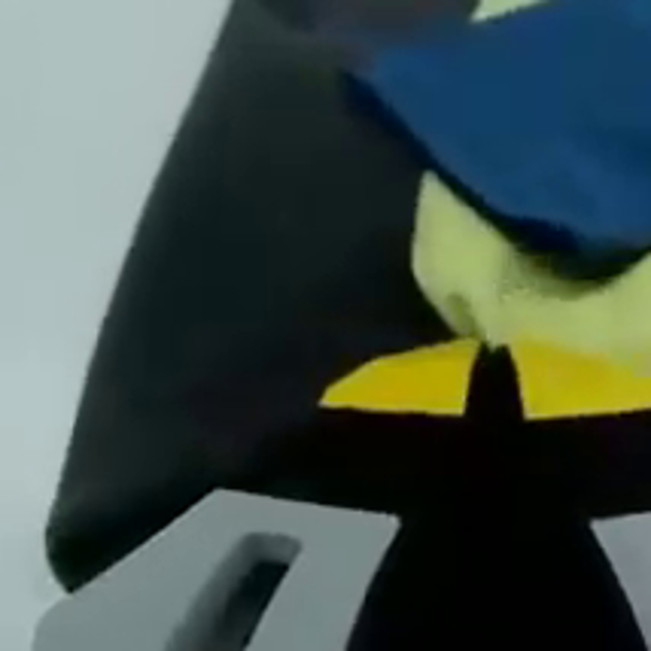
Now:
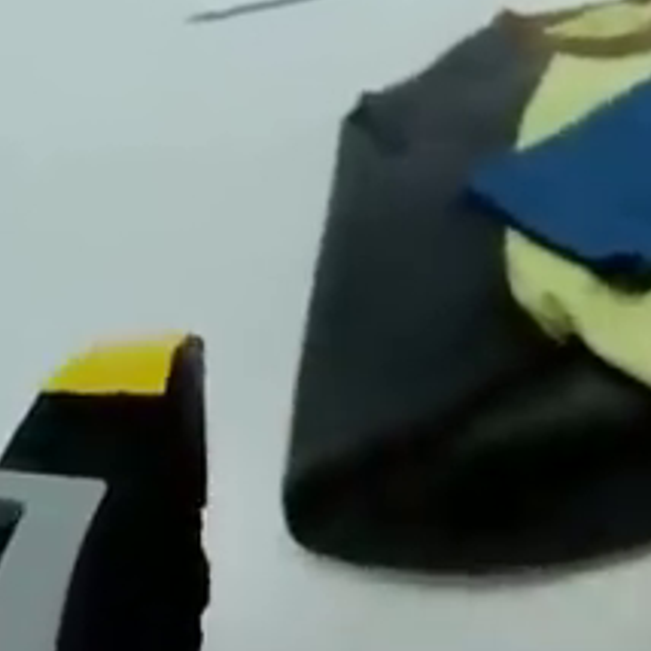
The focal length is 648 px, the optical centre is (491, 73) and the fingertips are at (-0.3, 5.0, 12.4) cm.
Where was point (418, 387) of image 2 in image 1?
[239, 410]
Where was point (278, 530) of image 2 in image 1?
[45, 593]
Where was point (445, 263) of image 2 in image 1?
[325, 213]
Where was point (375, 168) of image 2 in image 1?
[264, 48]
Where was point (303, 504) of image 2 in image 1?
[69, 555]
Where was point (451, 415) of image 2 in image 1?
[280, 453]
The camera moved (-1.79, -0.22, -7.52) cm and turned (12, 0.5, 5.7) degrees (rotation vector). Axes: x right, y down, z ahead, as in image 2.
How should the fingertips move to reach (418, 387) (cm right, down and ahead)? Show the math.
Match in image 1: (239, 410)
Lens distortion: noticeable, but triangulation still works here
Without the rotation = (239, 410) rotated by (-12, -0.5, -5.7) degrees = (241, 638)
Parallax in y = 638 - 387 = 251 px
Pixels from centre = 638 - 73 = 565 px
Depth = (focal length × move down - pixels from centre × move ahead) / parallax = (648 × (-0.22) - 565 × (-7.52)) / 251 = (-142.56 - (-4248.8)) / 251 = 4106.24 / 251 = 16.4 cm
Right of the camera ≈ -2.0 cm
Down from the camera ≈ 8.7 cm
From the fingertips = (right, down, depth) - fingertips = (-2.0, 8.7, 16.4) - (-0.3, 5.0, 12.4) = (-1.7, 3.7, 4.0) cm
Would closing now pinch that exact spot? no
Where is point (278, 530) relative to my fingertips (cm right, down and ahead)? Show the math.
Match in image 1: (45, 593)
Lens distortion: too large to triangulate
Depth ≈ 13.5 cm
Right of the camera ≈ -5.7 cm
Down from the camera ≈ 12.3 cm
From the fingertips = (right, down, depth) - fingertips = (-5.7, 12.3, 13.5) - (-0.3, 5.0, 12.4) = (-5.4, 7.3, 1.1) cm
Would closing now pinch that exact spot? no
